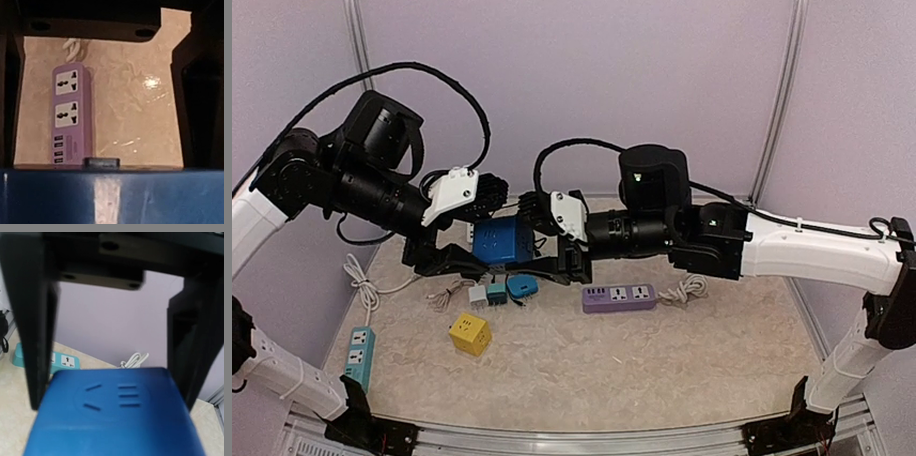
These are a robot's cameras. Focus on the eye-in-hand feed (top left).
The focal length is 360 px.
So how far is the spot at pixel column 204, row 60 from the spot at pixel column 50, row 176 in inches? Round it. Leave out the unit.
3
Which is farther away in this picture, the spot at pixel column 50, row 176 or the spot at pixel column 32, row 109?
spot at pixel column 32, row 109
Of the two, the spot at pixel column 124, row 67 and the spot at pixel column 204, row 60, which is closest to the camera?
spot at pixel column 204, row 60
Compare the depth of the spot at pixel column 196, row 144 and the spot at pixel column 143, row 219. Which is farther?
spot at pixel column 196, row 144
What depth would a depth sensor at the camera report for the spot at pixel column 93, row 137 in inches? Round it. Leave out the unit.
19
Give the 3D distance separating the spot at pixel column 143, row 219 and the spot at pixel column 196, row 144. (in inches) Round it. Leave out the unit.
2
